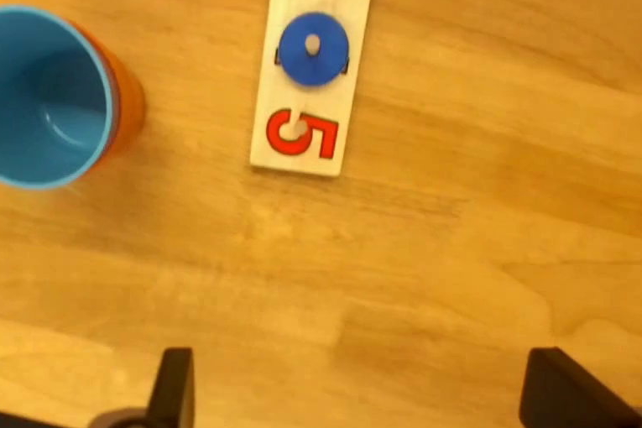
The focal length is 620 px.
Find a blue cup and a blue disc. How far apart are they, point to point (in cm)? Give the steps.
Blue cup: pixel (19, 96), depth: about 34.7 cm
Blue disc: pixel (302, 70), depth: about 34.0 cm
Difference across the image: about 15.9 cm
Depth difference = 34.7 - 34.0 = 0.7 cm
Straight-line distance = sqrt(difference across the image^2 + depth difference^2) = sqrt(15.9^2 + 0.7^2) = 15.9 cm
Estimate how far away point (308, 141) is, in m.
0.36
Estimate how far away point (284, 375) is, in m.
0.42
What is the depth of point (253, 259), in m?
0.40
